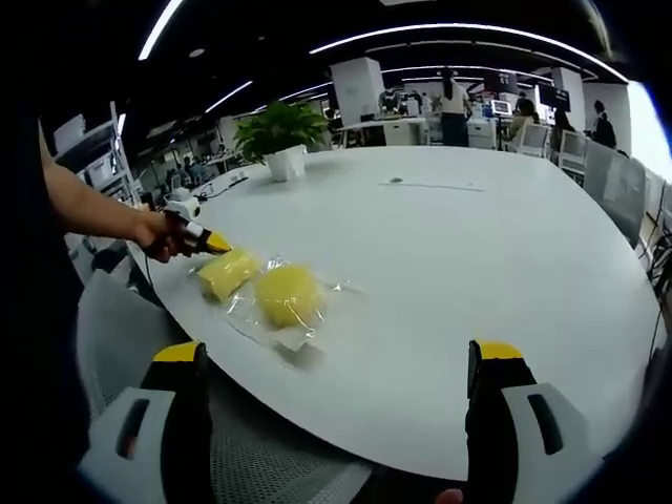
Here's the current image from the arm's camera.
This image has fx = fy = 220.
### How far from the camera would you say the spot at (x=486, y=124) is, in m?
2.076 meters.

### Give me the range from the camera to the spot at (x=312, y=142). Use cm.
78.1 centimeters.

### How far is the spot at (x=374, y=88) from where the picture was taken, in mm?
4353 millimeters.

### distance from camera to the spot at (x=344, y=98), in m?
4.704 meters.

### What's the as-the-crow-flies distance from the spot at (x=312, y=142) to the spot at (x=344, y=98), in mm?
5200 millimeters.

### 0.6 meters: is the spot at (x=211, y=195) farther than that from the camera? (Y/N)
Y.

